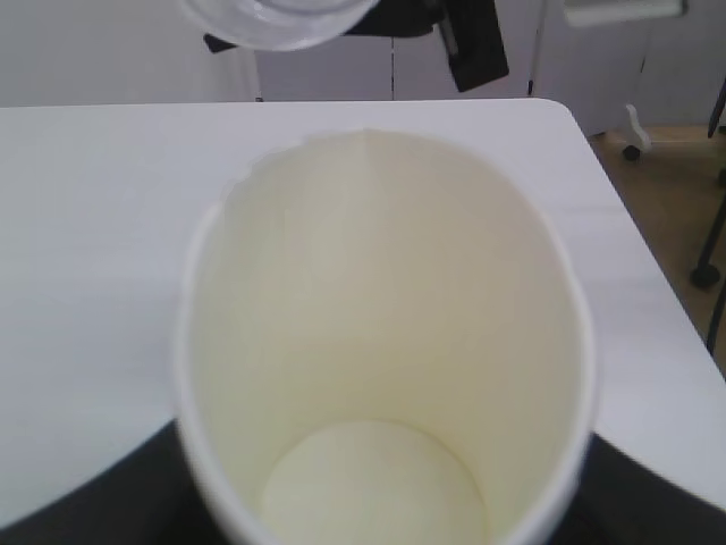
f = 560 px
camera-to-spot at pixel (716, 177) distance:
1.77 m.
the spot at pixel (150, 142) depth value:
0.50 m.
Distance (the spot at pixel (150, 142), the spot at pixel (716, 177)):
1.82 m.
camera-to-spot at pixel (703, 265) distance:
1.39 m.
the spot at pixel (59, 67) distance from viewpoint:
0.74 m.
depth reading for the spot at pixel (35, 257):
0.38 m.
measured distance the spot at pixel (35, 257) to the spot at pixel (649, 41):
1.83 m.
